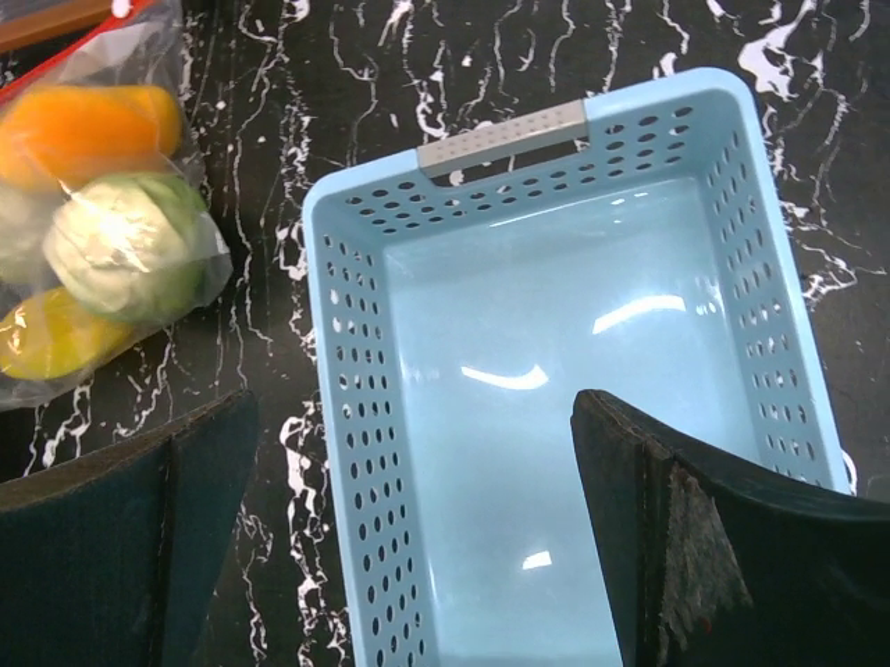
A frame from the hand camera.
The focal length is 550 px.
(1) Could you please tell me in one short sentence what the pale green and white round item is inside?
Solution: It is inside a clear plastic bag.
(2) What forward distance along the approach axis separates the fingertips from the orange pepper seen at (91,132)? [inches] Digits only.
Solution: 8.7
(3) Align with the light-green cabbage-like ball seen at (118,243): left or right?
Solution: left
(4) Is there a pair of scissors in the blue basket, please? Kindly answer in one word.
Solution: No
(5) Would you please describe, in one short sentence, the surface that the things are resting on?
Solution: They are resting on a black surface with white, marble-like veins.
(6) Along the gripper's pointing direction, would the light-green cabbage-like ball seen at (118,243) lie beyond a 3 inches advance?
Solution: Yes.
